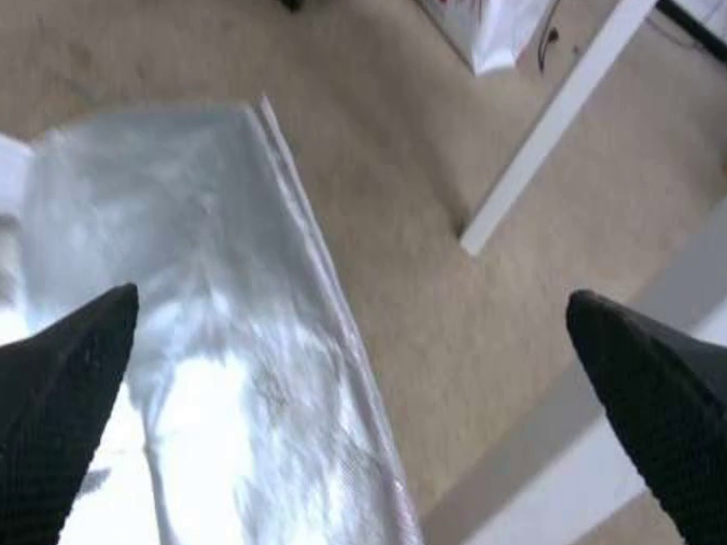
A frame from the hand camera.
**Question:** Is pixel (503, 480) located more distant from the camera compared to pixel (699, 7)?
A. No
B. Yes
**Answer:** A.

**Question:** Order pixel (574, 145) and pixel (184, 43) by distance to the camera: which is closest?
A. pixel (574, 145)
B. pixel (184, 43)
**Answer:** B.

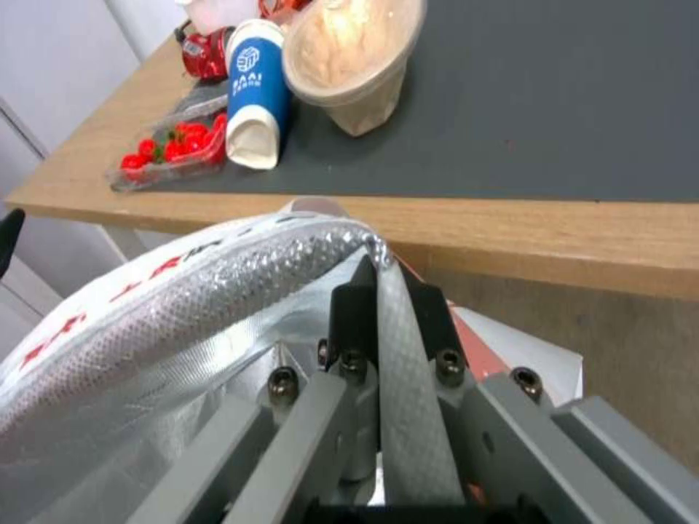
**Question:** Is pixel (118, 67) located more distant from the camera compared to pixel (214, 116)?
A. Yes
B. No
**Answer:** A.

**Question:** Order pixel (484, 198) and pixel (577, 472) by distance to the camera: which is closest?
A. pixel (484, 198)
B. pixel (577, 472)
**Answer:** B.

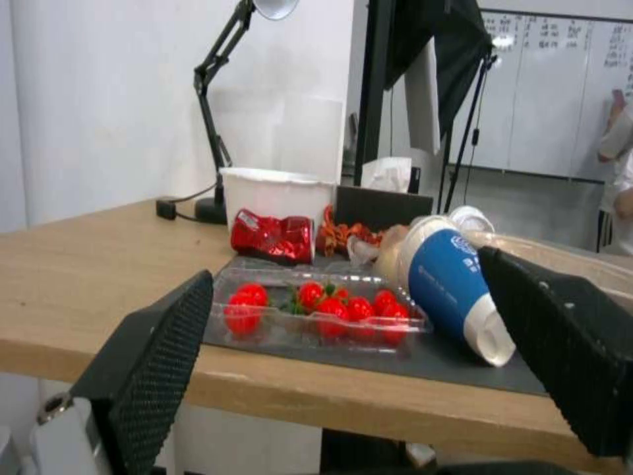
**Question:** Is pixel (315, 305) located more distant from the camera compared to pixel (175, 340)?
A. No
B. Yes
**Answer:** B.

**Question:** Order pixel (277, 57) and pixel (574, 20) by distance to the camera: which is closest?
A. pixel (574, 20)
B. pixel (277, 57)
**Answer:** B.

